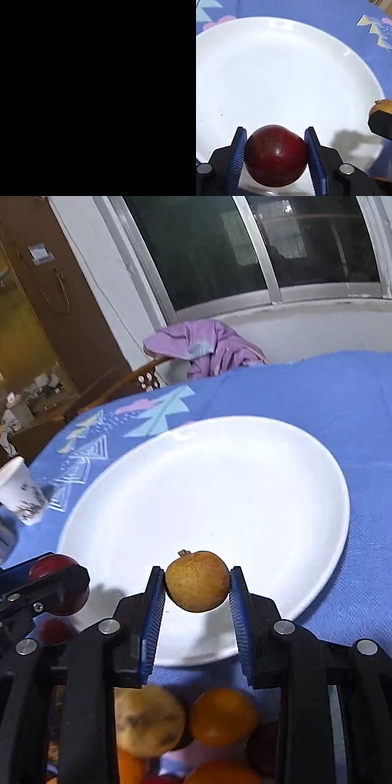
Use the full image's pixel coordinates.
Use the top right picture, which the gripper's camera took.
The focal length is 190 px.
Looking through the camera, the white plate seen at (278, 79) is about 24.6cm away.
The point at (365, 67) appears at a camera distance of 26.5cm.
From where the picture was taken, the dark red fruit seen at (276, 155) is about 9.9cm away.
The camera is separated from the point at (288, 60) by 27.2cm.
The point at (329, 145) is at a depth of 20.4cm.
